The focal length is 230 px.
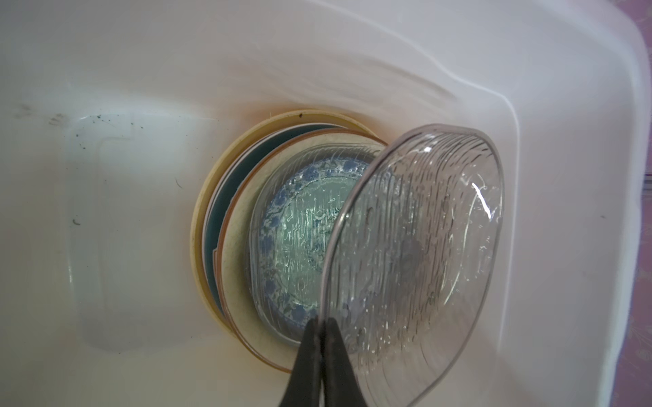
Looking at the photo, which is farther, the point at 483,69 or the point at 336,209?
the point at 336,209

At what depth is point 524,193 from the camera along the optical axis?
0.151 meters

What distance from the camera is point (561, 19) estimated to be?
83mm

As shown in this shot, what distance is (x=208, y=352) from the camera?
212 millimetres

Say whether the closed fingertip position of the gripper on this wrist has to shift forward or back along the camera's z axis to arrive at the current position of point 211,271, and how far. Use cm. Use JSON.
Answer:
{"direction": "forward", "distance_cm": 6.5}

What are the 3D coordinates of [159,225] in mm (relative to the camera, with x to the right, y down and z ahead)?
(-135, 20, 187)

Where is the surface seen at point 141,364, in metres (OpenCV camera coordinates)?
(-0.153, 0.130, 0.192)

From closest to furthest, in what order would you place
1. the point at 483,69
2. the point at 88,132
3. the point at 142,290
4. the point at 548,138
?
1. the point at 483,69
2. the point at 548,138
3. the point at 88,132
4. the point at 142,290

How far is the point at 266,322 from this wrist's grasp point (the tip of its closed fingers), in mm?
88

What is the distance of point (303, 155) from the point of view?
162 millimetres

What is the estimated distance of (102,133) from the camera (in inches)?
6.67

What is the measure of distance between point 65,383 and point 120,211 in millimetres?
129

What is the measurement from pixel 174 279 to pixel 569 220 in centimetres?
28.3

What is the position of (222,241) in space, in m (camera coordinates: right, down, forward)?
(-0.064, 0.025, 0.144)

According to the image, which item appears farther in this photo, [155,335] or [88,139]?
[155,335]

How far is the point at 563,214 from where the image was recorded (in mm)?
136

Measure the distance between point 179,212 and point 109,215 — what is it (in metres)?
0.047

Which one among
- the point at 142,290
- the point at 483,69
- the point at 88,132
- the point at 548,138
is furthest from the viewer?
the point at 142,290

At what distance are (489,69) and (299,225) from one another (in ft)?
0.478

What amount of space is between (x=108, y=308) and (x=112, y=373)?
0.051 metres

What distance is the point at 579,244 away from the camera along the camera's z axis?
0.430ft

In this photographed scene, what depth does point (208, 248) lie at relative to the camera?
156mm

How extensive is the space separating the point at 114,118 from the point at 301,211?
0.155 metres

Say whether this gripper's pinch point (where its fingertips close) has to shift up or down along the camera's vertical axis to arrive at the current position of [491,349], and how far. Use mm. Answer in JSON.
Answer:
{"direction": "down", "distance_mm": 53}

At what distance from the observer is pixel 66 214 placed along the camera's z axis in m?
0.166

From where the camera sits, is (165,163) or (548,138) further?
(165,163)

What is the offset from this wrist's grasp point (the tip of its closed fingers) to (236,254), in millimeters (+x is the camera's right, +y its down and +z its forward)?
(-57, -17, 58)
